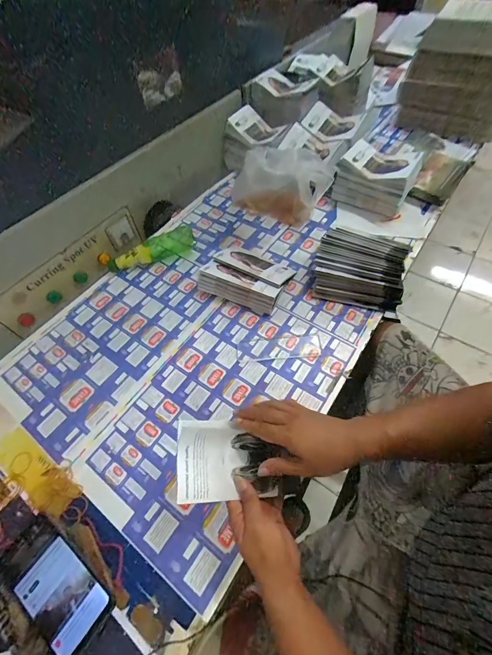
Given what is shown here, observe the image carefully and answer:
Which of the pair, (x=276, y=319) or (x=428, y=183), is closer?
(x=276, y=319)

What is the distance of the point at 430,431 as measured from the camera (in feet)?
1.16

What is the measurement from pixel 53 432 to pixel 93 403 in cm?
7.8

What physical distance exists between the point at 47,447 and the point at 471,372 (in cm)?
159.9

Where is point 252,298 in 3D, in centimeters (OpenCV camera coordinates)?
(1.4, -6.1, 63.1)

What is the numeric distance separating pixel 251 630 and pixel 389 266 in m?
0.65

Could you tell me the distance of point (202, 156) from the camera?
37.40 inches

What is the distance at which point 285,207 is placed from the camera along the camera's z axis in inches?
31.21

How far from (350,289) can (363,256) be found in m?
0.08

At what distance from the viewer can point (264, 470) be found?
0.38m

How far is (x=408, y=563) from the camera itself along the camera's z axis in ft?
1.15

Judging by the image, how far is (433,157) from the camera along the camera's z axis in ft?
2.72

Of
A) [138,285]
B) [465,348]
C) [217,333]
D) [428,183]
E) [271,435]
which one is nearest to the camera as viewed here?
[271,435]

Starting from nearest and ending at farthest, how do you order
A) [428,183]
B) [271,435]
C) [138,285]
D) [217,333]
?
1. [271,435]
2. [217,333]
3. [138,285]
4. [428,183]

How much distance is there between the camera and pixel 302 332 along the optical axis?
0.61m

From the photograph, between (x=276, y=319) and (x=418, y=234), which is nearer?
(x=276, y=319)

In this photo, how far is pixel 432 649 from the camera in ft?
0.91

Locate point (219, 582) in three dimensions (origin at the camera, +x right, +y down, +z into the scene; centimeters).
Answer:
(-3.5, 34.6, 40.4)

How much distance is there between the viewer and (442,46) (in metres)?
0.92

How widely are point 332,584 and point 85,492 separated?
38.7 centimetres

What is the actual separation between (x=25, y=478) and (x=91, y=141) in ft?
2.32

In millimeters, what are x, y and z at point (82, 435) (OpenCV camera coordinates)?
(-287, 191, 524)
